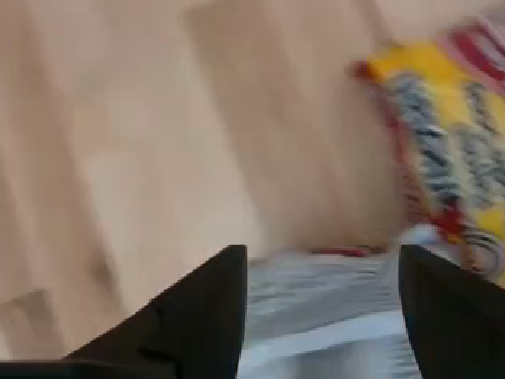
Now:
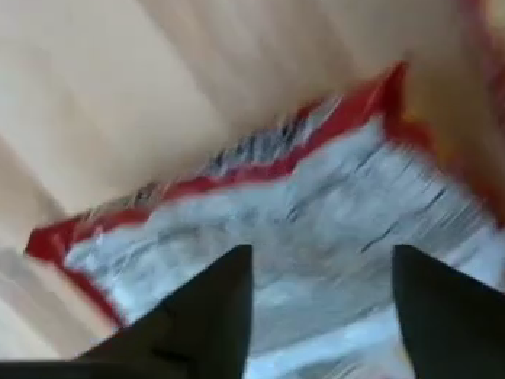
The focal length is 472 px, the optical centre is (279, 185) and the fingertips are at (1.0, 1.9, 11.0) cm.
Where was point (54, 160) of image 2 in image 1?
[129, 230]
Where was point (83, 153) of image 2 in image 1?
[156, 232]
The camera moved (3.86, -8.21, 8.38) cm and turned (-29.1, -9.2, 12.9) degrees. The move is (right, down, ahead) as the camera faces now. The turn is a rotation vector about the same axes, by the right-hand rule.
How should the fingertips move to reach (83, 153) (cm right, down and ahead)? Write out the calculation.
Match in image 1: (156, 232)
Lens distortion: small
Without the rotation = (156, 232) rotated by (29.1, 9.2, -12.9) degrees = (215, 5)
Disparity in y = 5 - 153 = -148 px
Pixels from centre = 5 - 185 = -180 px
Depth = (focal length · move down - pixels from centre · move ahead) / disparity = (472 · (-8.21) - (-180) · 8.38) / (-148) = (-3875.12 - (-1508.4)) / (-148) = -2366.72 / (-148) = 16.0 cm
Right of the camera = (x - centre x) · depth / focal length = (83 - 279) · 16.0 / 472 = -6.6 cm
Down from the camera = (y - centre y) · depth / focal length = (153 - 185) · 16.0 / 472 = -1.1 cm
From the fingertips = (right, down, depth) - fingertips = (-6.6, -1.1, 16.0) - (1.0, 1.9, 11.0) = (-7.6, -3.0, 5.0) cm
Between the fingers? no
